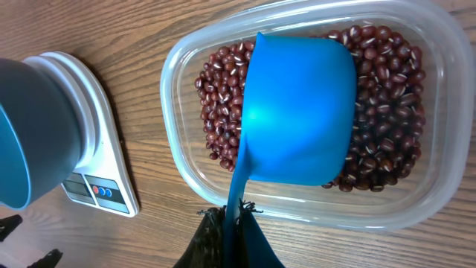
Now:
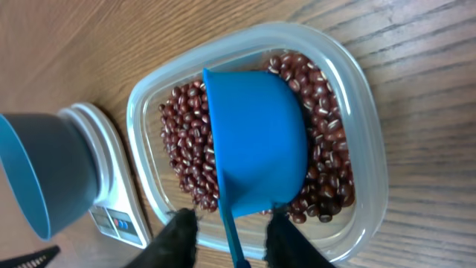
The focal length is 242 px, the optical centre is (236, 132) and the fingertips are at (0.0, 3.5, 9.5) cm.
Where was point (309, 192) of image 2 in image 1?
[359, 167]
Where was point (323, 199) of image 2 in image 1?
[378, 172]
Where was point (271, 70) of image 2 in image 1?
[344, 39]
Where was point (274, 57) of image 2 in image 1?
[355, 27]
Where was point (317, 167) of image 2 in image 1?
[378, 143]
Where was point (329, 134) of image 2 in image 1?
[401, 110]
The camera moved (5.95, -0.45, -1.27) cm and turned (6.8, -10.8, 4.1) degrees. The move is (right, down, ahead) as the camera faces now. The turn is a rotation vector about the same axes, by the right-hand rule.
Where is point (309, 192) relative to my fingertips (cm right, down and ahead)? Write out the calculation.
Match in image 1: (359, 167)
Lens distortion: small
Without the rotation = (359, 167) rotated by (-6.8, 10.8, -4.1) degrees = (431, 191)
Parallax in x = 431 - 309 = 122 px
Pixels from centre = 431 - 236 = 195 px
Depth = (focal length × move right - pixels from centre × move ahead) / parallax = (242 × 5.95 - 195 × (-1.27)) / 122 = (1439.9 - (-247.65)) / 122 = 1687.55 / 122 = 13.8 cm
Right of the camera = (x - centre x) × depth / focal length = (309 - 236) × 13.8 / 242 = 4.2 cm
Down from the camera = (y - centre y) × depth / focal length = (192 - 132) × 13.8 / 242 = 3.4 cm
From the fingertips = (right, down, depth) - fingertips = (4.2, 3.4, 13.8) - (0.0, 3.5, 9.5) = (4.2, -0.1, 4.3) cm
Would the fingertips close on that exact spot? no
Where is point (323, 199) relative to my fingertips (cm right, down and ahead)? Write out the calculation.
Match in image 1: (378, 172)
Lens distortion: small
Without the rotation = (378, 172) rotated by (-6.8, 10.8, -4.1) degrees = (457, 197)
Parallax in x = 457 - 323 = 134 px
Pixels from centre = 457 - 236 = 221 px
Depth = (focal length × move right - pixels from centre × move ahead) / parallax = (242 × 5.95 - 221 × (-1.27)) / 134 = (1439.9 - (-280.67)) / 134 = 1720.57 / 134 = 12.8 cm
Right of the camera = (x - centre x) × depth / focal length = (323 - 236) × 12.8 / 242 = 4.6 cm
Down from the camera = (y - centre y) × depth / focal length = (199 - 132) × 12.8 / 242 = 3.5 cm
From the fingertips = (right, down, depth) - fingertips = (4.6, 3.5, 12.8) - (0.0, 3.5, 9.5) = (4.6, 0.0, 3.3) cm
Would the fingertips close on that exact spot? no
